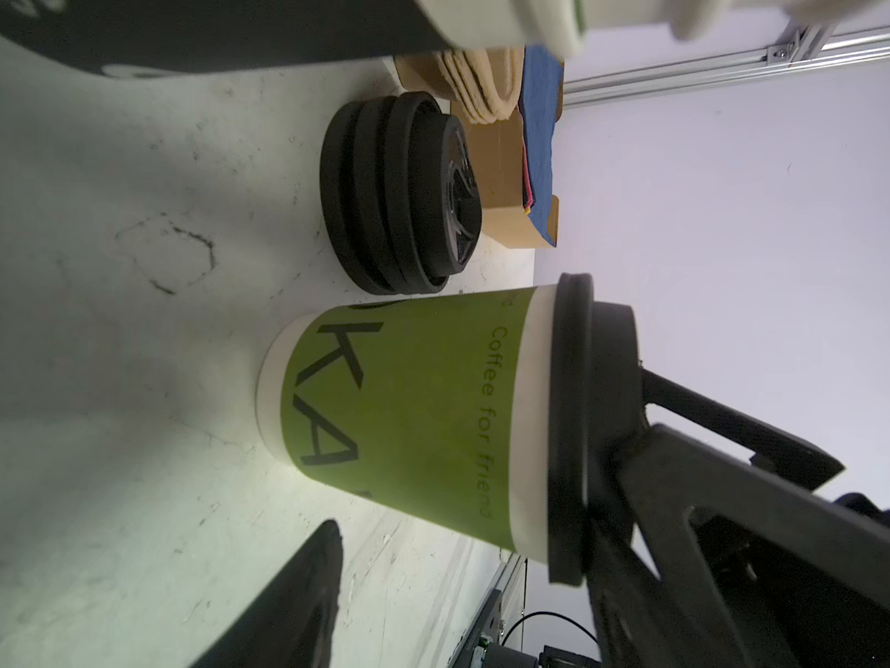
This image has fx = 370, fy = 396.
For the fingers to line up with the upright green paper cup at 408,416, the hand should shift 0.017 m left.
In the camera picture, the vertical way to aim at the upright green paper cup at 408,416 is up.
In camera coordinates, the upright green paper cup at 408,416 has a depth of 0.104 m.
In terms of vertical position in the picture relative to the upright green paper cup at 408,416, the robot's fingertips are further down.
